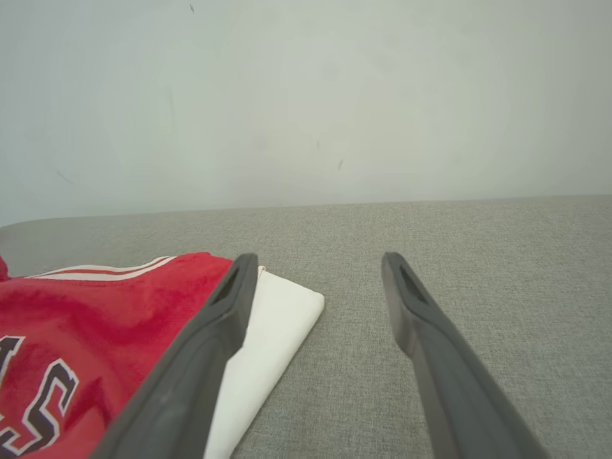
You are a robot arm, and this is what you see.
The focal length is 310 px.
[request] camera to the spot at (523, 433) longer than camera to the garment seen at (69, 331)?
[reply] Nope
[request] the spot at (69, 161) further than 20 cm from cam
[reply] Yep
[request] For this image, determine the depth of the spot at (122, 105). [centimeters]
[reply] 51.5 cm
